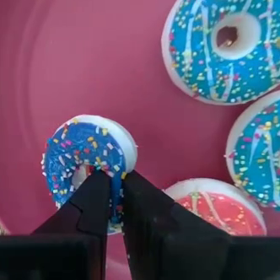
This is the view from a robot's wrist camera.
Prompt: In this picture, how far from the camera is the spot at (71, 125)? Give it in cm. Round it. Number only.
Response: 10

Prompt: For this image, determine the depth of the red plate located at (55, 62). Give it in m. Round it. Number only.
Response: 0.12

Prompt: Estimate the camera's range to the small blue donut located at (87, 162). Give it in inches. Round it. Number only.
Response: 4

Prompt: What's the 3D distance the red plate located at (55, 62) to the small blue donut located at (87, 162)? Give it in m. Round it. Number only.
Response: 0.05

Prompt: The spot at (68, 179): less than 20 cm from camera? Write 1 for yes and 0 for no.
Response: 1

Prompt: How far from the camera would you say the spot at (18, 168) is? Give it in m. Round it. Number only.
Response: 0.12

